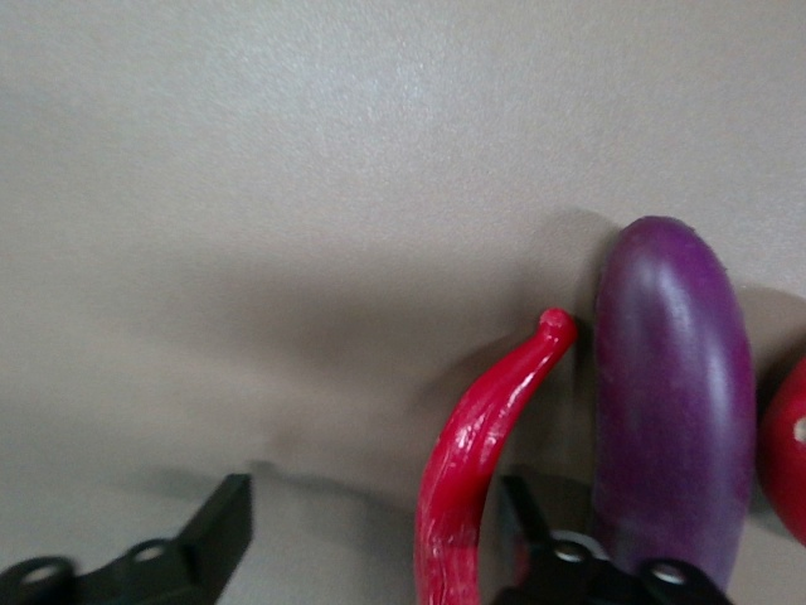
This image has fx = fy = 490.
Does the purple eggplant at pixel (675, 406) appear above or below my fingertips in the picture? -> above
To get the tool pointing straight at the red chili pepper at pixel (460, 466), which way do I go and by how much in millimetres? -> 25 mm right; 22 mm up
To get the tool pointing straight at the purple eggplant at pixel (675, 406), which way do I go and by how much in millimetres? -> 78 mm right; 41 mm up
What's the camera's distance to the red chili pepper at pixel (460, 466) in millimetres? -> 131 mm
